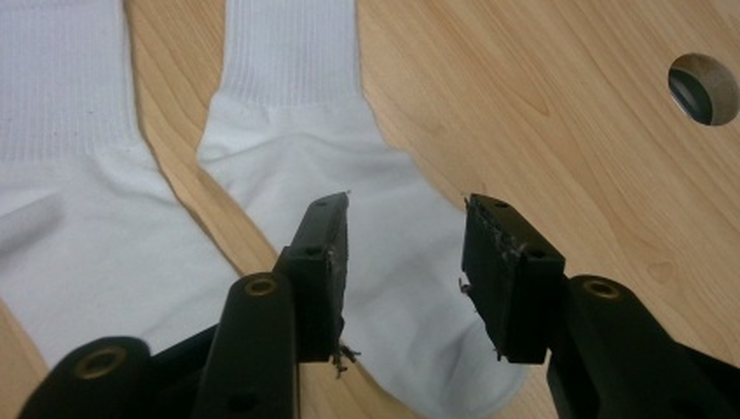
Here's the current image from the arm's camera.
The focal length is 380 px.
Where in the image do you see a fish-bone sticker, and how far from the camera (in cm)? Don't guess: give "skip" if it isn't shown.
skip

Tell me the distance from the camera to the ribbed cuff at (288, 53). In cm, please. Just the number. Don't guess: give "skip" if it isn't shown.
20.3

